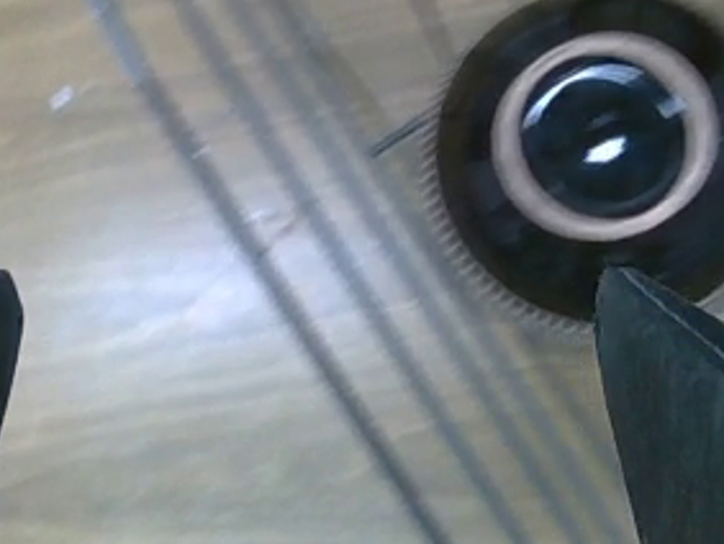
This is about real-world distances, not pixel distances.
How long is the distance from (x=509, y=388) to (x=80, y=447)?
0.536 ft

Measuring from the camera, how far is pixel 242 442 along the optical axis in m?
0.371

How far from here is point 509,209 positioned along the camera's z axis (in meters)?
0.274

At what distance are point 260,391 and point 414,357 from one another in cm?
5.8

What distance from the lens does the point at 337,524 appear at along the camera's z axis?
362mm

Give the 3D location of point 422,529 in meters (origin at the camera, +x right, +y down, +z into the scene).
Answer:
(0.020, 0.087, 0.354)

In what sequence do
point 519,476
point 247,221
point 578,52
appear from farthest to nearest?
point 247,221 > point 519,476 > point 578,52

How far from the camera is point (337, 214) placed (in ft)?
1.192

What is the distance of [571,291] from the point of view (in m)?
0.278

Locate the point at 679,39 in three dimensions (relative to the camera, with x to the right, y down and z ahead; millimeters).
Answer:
(84, -62, 264)

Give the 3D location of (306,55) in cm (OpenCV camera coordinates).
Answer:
(-2.1, -8.0, 36.8)

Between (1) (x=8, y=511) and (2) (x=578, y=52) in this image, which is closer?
(2) (x=578, y=52)

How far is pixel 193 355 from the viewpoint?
376 millimetres

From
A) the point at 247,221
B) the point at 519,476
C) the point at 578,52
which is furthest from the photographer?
the point at 247,221

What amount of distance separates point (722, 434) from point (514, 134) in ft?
0.556

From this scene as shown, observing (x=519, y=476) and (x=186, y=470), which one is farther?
(x=186, y=470)

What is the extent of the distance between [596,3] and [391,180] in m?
0.107

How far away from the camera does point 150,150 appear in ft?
1.256

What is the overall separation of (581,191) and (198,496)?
0.631 ft

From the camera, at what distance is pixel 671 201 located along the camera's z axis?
25.5 cm

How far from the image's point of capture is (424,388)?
1.163 feet

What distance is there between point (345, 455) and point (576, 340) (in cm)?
9.0

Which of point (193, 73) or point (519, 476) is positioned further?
point (193, 73)
